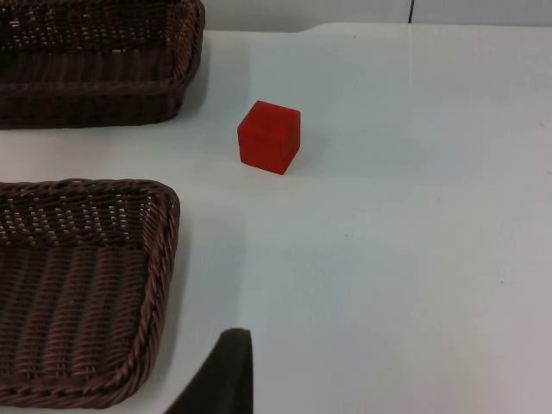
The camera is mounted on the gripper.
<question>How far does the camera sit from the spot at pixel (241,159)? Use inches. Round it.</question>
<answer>about 22 inches</answer>
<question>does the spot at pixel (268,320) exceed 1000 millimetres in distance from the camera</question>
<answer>no</answer>
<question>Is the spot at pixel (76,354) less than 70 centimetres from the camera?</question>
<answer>yes</answer>
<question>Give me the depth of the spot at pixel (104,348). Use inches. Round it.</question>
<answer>about 16 inches</answer>
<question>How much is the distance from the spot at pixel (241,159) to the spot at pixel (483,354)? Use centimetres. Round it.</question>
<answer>about 29 centimetres</answer>
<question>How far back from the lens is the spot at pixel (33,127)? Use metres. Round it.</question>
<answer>about 0.60 metres</answer>
